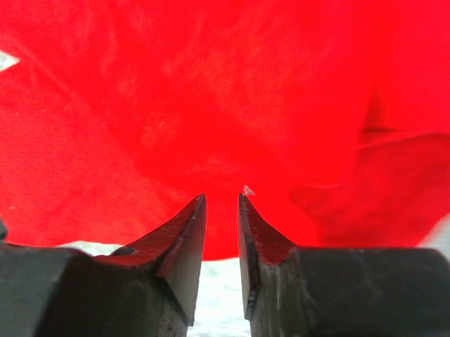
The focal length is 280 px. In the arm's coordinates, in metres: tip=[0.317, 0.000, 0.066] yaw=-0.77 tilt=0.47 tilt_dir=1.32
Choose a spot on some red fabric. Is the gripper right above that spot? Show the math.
Red fabric: pixel (141, 105)
Spot straight below the gripper: (243, 159)
Gap right in the image ~ -0.074 m
Gap up in the image ~ 0.034 m
Image right, in the arm's axes = (cos(yaw), sin(yaw)) = (cos(-0.77), sin(-0.77)) = (0.718, -0.696)
Image up, in the arm's axes = (-sin(yaw), cos(yaw)) = (0.696, 0.718)
Move = gap right * image right + gap up * image up = -0.074 * (0.718, -0.696) + 0.034 * (0.696, 0.718) = (-0.029, 0.076) m
Goal = tip + move = (0.317, 0.000) + (-0.029, 0.076) = (0.288, 0.076) m
Distance to move = sqrt((-0.029)**2 + 0.076**2) = 0.081 m
Lined up (within 0.02 m)? 0.081 >= 0.02, so no
